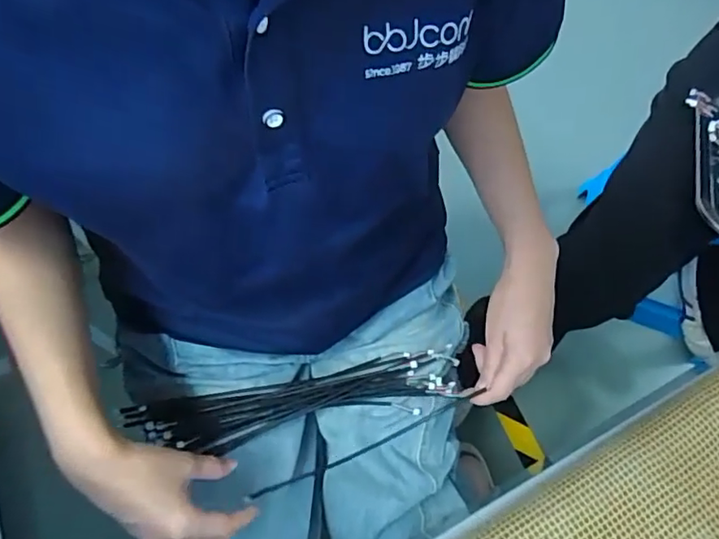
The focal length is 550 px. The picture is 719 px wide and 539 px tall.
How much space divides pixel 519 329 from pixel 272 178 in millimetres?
236

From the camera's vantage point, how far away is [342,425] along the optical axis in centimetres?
55.7

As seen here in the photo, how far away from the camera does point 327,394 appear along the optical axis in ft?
1.762

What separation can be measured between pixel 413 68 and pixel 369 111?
34 millimetres

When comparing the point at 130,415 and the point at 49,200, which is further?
the point at 130,415

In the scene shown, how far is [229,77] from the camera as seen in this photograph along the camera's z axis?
262 mm

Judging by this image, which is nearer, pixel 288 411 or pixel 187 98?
pixel 187 98

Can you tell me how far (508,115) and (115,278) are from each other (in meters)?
0.391

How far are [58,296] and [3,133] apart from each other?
17.3 cm

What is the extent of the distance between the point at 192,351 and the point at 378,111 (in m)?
0.311

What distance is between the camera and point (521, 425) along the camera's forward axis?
1014 mm

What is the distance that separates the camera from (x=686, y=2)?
6.714 feet

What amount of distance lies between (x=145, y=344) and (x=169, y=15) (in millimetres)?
377

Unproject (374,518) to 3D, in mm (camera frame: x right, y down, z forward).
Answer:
(15, 247, 547)

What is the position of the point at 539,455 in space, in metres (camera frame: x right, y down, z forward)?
(0.327, 0.337, 0.982)

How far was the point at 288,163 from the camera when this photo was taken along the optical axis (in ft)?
1.031

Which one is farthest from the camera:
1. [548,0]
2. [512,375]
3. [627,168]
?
[627,168]

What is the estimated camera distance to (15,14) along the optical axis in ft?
0.733

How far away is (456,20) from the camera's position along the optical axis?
29.4 centimetres

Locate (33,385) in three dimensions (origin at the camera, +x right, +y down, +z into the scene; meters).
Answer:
(-0.215, 0.076, 0.375)

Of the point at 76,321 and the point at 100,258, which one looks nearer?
the point at 76,321

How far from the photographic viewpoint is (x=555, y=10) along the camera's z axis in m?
0.391

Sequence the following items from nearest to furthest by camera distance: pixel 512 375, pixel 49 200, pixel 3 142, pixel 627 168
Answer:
pixel 3 142
pixel 49 200
pixel 512 375
pixel 627 168
